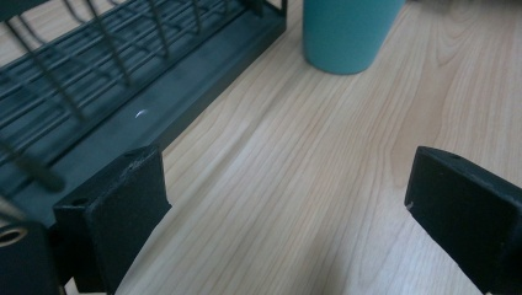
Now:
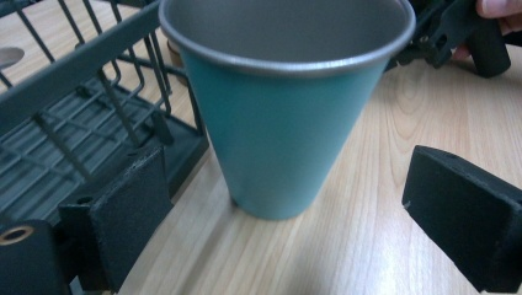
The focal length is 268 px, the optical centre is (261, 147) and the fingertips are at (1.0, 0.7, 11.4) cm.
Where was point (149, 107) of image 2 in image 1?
out of view
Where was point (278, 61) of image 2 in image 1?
out of view
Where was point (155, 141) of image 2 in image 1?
[249, 14]
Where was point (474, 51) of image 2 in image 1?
out of view
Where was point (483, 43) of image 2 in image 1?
out of view
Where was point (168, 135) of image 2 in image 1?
[260, 10]
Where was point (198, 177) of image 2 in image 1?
[279, 45]
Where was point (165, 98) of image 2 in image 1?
out of view
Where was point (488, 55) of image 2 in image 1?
out of view
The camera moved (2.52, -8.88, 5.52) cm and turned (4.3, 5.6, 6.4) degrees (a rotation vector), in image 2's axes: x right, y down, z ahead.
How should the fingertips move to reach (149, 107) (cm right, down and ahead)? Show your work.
Match in image 1: out of view, so can't triangulate
Depth ~ 18.2 cm
Right of the camera = (x - centre x) * depth / focal length = (149 - 261) * 18.2 / 268 = -7.6 cm
Down from the camera = (y - centre y) * depth / focal length = (107 - 147) * 18.2 / 268 = -2.7 cm
From the fingertips = (right, down, depth) - fingertips = (-7.6, -2.7, 18.2) - (1.0, 0.7, 11.4) = (-8.6, -3.4, 6.8) cm
Would closing now pinch that exact spot? no
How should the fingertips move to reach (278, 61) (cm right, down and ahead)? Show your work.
Match in image 1: out of view, so can't triangulate
Depth ~ 14.1 cm
Right of the camera = (x - centre x) * depth / focal length = (278 - 261) * 14.1 / 268 = 0.9 cm
Down from the camera = (y - centre y) * depth / focal length = (61 - 147) * 14.1 / 268 = -4.5 cm
From the fingertips = (right, down, depth) - fingertips = (0.9, -4.5, 14.1) - (1.0, 0.7, 11.4) = (-0.1, -5.2, 2.7) cm
Would closing now pinch that exact spot? no
